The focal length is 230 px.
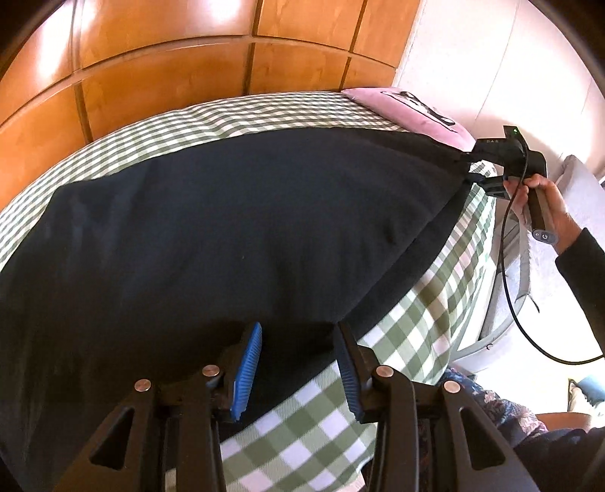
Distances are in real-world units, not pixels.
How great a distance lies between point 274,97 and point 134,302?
52.1 cm

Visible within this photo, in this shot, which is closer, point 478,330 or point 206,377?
point 206,377

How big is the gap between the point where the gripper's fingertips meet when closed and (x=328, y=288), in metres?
0.03

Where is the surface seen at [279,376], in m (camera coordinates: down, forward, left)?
(0.060, 0.112, 0.010)

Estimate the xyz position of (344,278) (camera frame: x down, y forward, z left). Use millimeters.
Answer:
(10, 147, -29)

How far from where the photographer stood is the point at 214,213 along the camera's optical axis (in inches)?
6.11

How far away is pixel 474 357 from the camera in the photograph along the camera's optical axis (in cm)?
45.8

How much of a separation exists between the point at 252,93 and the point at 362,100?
0.30 meters

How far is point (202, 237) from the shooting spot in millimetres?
144

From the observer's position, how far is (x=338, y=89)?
65.3cm

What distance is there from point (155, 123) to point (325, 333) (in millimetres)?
425

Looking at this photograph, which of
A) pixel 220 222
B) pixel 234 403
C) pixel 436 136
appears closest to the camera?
pixel 234 403

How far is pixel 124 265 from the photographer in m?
0.12

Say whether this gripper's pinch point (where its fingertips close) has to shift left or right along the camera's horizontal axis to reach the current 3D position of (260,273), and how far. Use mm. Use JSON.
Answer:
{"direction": "left", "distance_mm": 23}

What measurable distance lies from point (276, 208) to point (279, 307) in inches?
2.92

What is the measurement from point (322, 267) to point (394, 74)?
1.17 m

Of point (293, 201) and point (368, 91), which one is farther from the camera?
point (368, 91)

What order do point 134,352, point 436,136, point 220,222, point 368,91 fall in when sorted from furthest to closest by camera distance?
point 368,91
point 436,136
point 220,222
point 134,352

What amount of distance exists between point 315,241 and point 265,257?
36 mm

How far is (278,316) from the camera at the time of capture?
0.13 metres

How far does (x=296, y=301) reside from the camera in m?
0.13

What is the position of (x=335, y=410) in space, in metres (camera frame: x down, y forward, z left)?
(0.084, 0.111, -0.021)

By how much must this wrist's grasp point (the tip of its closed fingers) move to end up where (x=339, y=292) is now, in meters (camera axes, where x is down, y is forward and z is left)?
(-0.017, 0.011, -0.025)

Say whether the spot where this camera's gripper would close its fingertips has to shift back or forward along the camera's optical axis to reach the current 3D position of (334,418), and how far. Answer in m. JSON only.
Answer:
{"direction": "back", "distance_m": 0.022}

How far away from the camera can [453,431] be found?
0.134 feet

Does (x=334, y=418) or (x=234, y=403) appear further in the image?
(x=334, y=418)

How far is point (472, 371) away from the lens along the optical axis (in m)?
0.48
